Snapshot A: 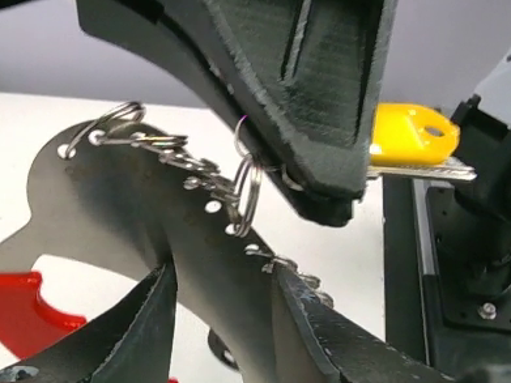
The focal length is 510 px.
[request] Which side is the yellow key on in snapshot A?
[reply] Right
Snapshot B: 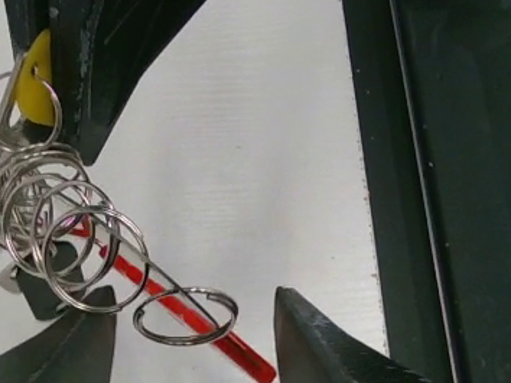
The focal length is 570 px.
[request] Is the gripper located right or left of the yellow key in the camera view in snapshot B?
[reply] Right
